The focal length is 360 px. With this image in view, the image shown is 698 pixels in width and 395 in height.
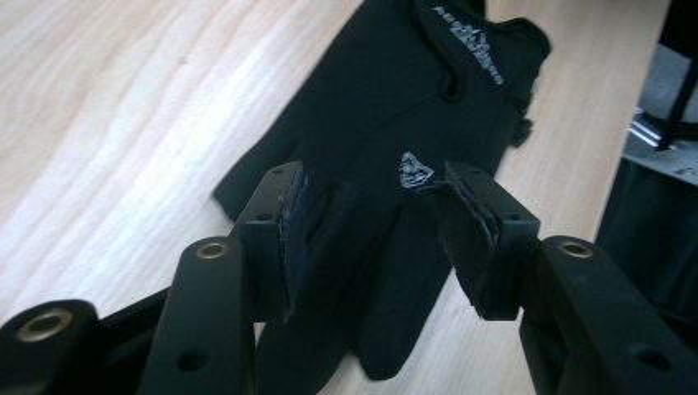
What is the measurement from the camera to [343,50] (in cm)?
17.9

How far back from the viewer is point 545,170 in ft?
0.650

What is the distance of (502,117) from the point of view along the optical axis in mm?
186

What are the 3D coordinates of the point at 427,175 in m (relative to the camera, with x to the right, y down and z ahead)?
(0.038, -0.010, 0.168)

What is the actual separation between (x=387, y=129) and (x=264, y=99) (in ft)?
0.218

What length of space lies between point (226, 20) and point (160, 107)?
0.212 feet

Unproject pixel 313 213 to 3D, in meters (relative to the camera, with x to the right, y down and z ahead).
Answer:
(-0.014, 0.007, 0.151)

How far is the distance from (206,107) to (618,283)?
6.90 inches

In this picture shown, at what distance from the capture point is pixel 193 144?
0.170 meters

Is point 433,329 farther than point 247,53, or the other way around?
point 247,53

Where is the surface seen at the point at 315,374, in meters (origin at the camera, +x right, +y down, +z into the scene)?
(-0.013, 0.071, 0.141)

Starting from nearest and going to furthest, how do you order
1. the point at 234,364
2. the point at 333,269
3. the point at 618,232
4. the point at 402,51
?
the point at 234,364
the point at 333,269
the point at 402,51
the point at 618,232

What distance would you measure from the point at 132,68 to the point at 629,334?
0.699 feet

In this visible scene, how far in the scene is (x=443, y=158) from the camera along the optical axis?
0.172m

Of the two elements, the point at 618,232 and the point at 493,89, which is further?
the point at 618,232

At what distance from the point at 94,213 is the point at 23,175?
0.115 ft

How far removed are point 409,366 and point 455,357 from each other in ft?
0.071

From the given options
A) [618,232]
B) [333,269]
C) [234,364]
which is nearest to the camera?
[234,364]

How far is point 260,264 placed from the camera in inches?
3.10

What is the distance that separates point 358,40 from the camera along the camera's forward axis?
0.180 meters

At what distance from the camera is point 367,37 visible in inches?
7.08

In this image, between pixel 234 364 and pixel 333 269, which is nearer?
pixel 234 364

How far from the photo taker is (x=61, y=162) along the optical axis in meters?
0.157
